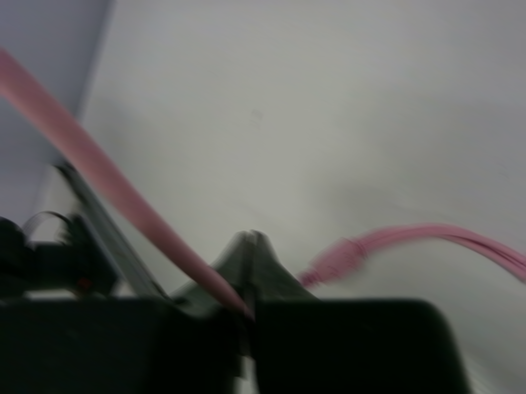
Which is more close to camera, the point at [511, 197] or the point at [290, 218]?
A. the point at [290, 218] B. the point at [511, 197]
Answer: B
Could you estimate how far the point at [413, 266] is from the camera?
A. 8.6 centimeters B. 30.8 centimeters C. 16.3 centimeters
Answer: C
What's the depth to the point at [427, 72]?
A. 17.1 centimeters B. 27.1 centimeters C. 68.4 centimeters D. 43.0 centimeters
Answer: A
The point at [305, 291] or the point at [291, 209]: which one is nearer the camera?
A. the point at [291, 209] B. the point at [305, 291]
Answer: B
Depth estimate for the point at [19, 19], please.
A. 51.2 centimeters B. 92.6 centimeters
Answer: A
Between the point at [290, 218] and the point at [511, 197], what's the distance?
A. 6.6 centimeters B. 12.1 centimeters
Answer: B
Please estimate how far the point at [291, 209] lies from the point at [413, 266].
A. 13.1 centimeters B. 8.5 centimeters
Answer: B
